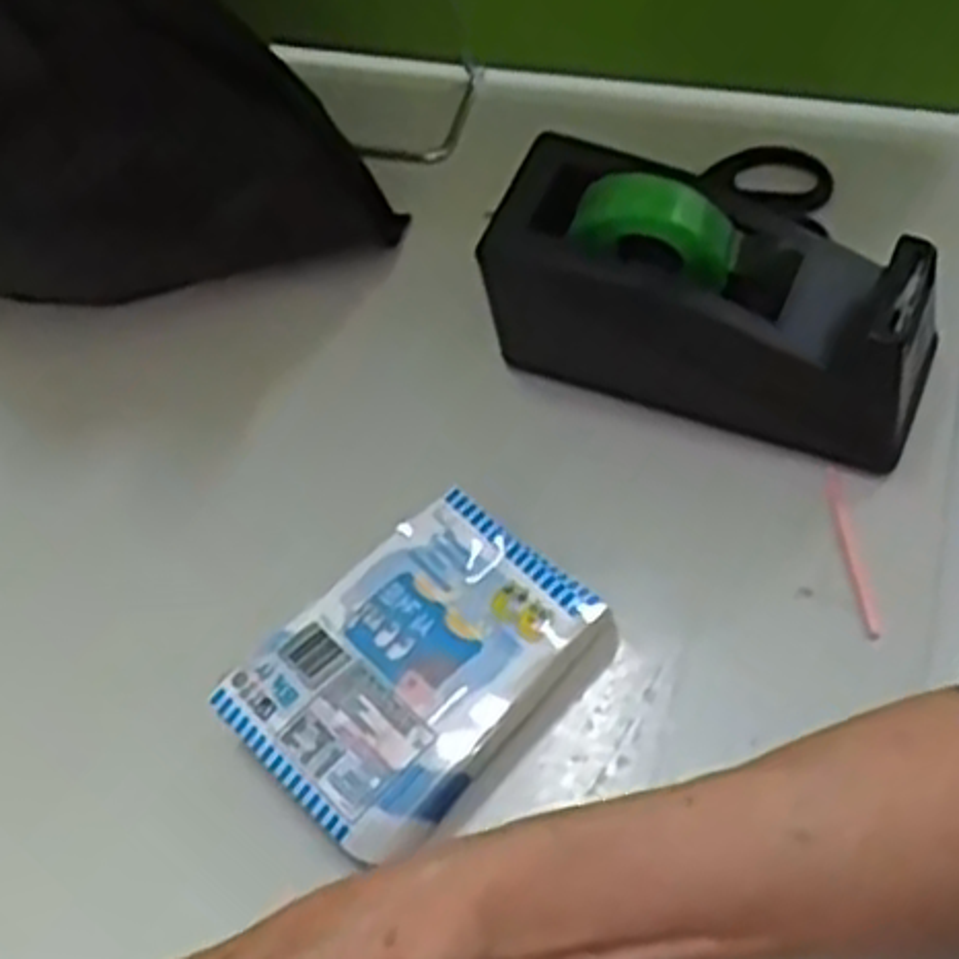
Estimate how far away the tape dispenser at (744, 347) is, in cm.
44.5
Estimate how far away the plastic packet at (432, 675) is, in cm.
41.8
